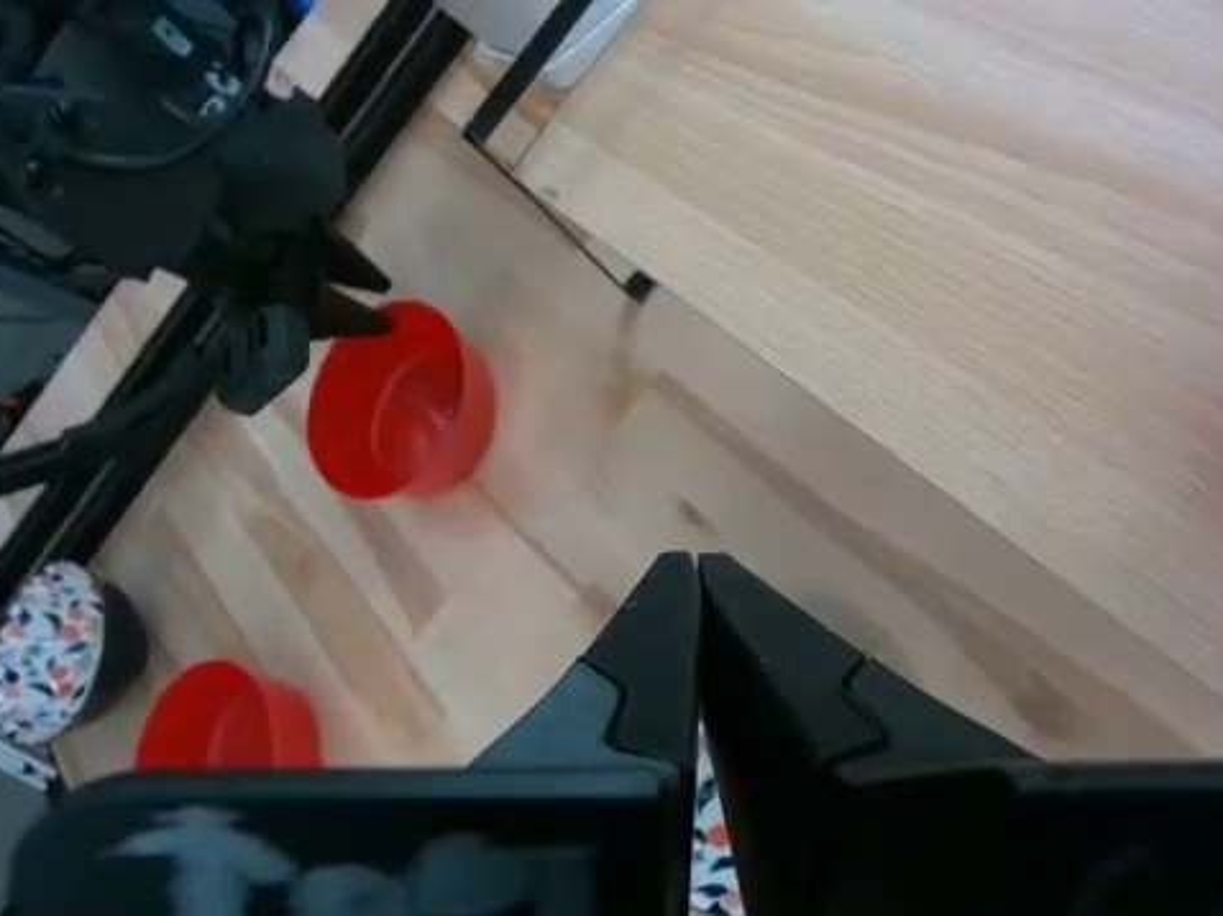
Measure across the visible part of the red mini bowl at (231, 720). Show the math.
Real size: about 10.1 cm
Edge pixels: (149, 715), (313, 715)
Apparent size = 313 - 149 = 164 px
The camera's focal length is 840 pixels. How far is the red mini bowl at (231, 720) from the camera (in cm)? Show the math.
Depth = focal length * real size / apparent size = 840 * 10.1 / 164 = 51.7 cm
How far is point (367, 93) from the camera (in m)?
0.60
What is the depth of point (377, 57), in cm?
60.5
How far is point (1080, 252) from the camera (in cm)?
22.7
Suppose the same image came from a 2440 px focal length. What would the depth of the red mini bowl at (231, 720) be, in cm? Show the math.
Depth = focal length * real size / apparent size = 2440 * 10.1 / 164 = 150.3 cm
